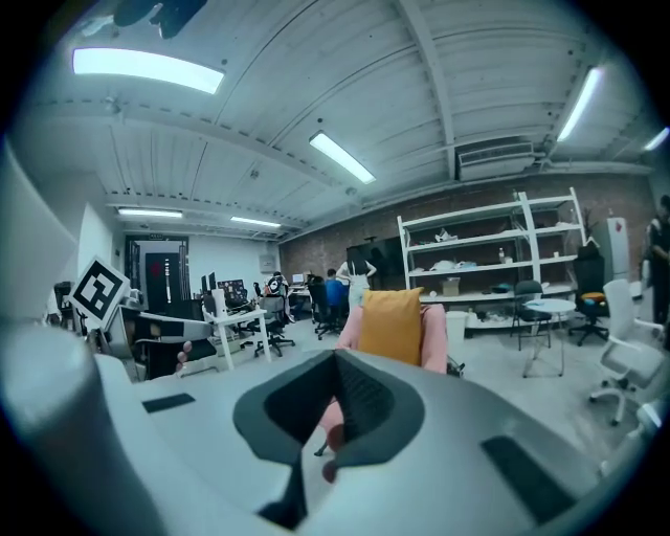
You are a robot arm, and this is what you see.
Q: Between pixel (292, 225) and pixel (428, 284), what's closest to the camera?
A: Pixel (428, 284)
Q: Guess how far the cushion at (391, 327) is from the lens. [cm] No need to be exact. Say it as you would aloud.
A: Eighty-two centimetres
